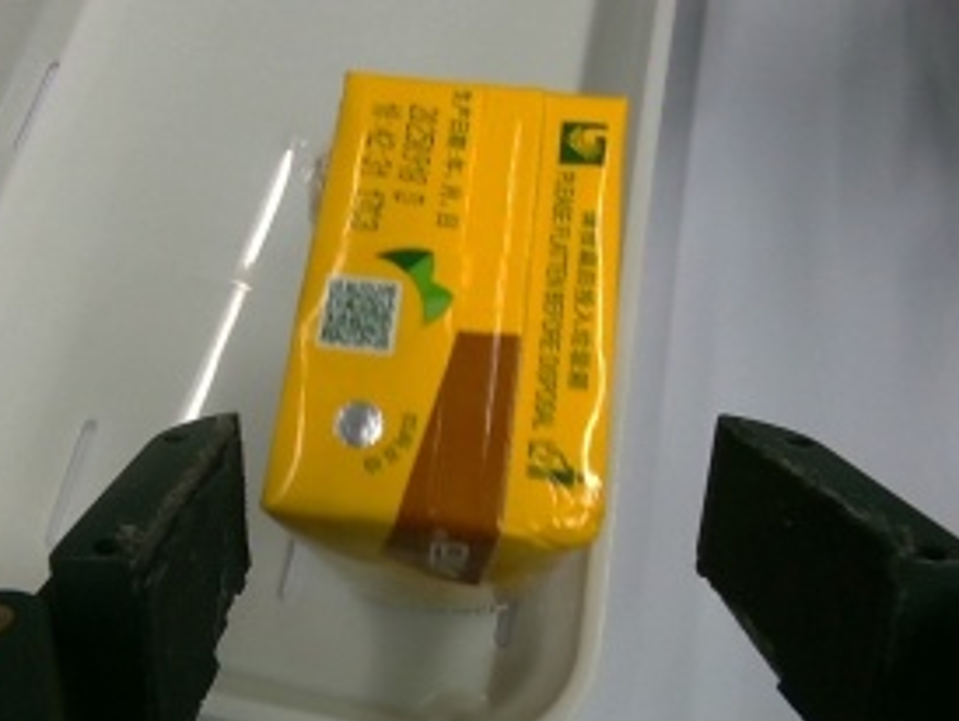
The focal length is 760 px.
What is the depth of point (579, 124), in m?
0.103
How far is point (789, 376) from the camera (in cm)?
20.5
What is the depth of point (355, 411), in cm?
9.2
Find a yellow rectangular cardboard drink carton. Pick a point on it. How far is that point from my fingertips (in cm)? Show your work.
Where the fingertips would meet: pixel (474, 470), depth ≈ 11.4 cm
Yellow rectangular cardboard drink carton: pixel (439, 449), depth ≈ 9.0 cm
Ahead = object depth − fingertip depth = 9.0 − 11.4 = -2.4 cm
Right of the fingertips ≈ -0.6 cm
Down from the fingertips ≈ -0.4 cm
Straight-line distance = √(ahead² + right² + down²) = √((-2.4)² + (-0.6)² + (-0.4)²) = 2.5 cm
